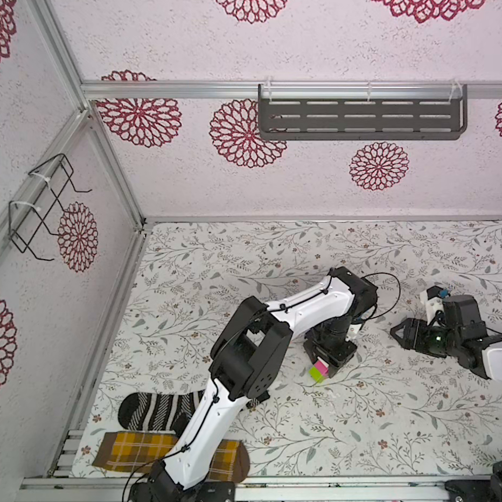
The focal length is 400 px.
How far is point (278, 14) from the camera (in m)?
0.840
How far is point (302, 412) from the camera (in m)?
0.870
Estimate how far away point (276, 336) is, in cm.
56.7
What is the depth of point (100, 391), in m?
0.900
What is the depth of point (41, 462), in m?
0.846
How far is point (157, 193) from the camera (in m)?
1.206
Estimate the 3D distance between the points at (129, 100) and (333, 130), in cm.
50.8
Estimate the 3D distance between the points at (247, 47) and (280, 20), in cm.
9.5
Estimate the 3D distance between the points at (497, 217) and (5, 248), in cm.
126.7
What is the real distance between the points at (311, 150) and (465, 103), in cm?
40.3
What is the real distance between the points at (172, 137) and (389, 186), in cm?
63.1
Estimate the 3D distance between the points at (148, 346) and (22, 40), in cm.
68.3
